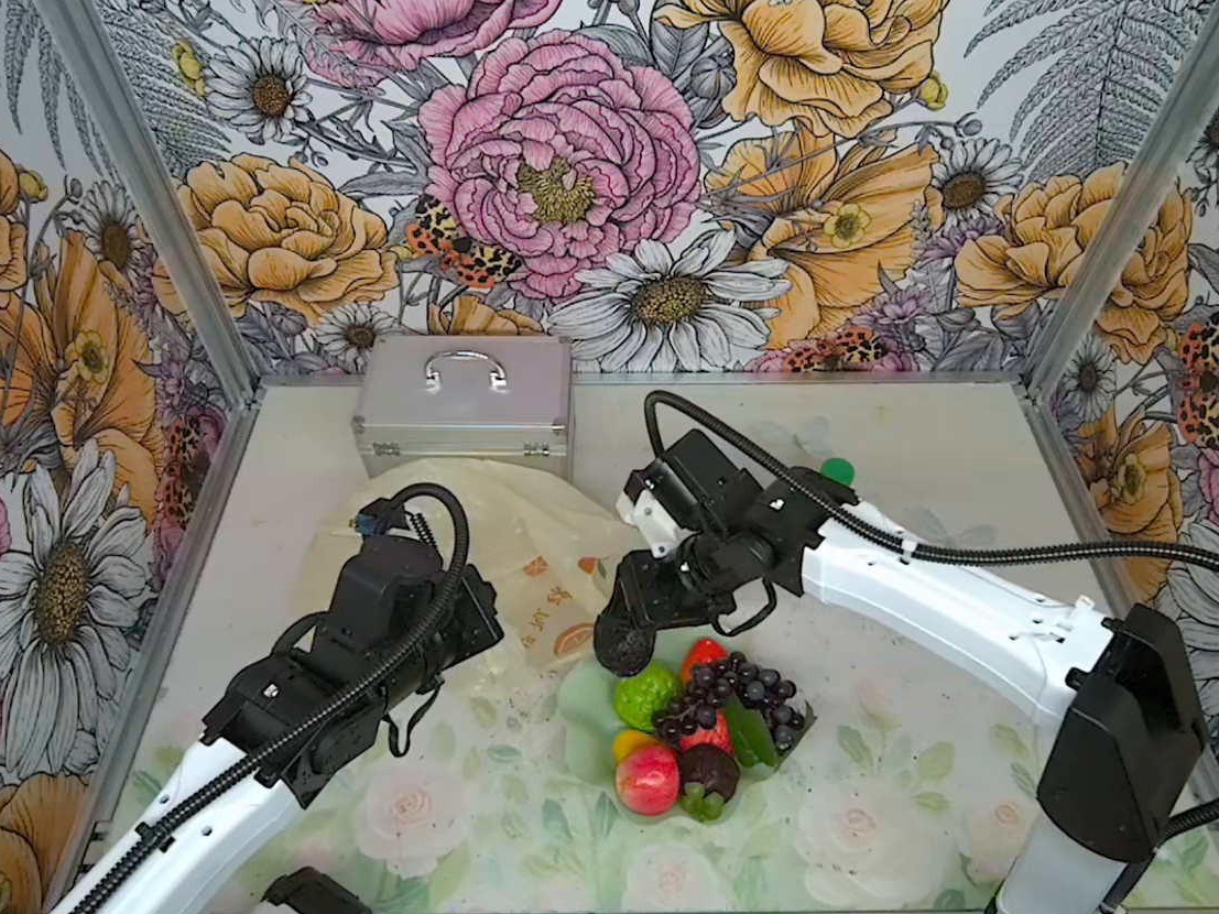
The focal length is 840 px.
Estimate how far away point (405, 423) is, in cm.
99.6
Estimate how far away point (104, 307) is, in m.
0.950
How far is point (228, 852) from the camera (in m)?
0.472
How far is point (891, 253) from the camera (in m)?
1.127
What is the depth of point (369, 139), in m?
1.002
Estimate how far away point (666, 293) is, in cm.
117.3
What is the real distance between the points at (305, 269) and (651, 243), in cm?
47.3
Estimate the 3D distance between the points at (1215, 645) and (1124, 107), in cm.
62.4
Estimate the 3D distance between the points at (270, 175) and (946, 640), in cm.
93.8
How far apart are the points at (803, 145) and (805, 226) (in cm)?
11.3
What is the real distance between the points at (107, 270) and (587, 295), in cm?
58.3
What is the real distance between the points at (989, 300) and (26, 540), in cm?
120.9
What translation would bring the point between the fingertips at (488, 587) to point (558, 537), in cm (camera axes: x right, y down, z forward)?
5.7, -3.3, 12.9
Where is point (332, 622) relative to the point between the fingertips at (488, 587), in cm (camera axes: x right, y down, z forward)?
-7.2, -1.0, -21.4
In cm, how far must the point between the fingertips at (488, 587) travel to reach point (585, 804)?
26.3
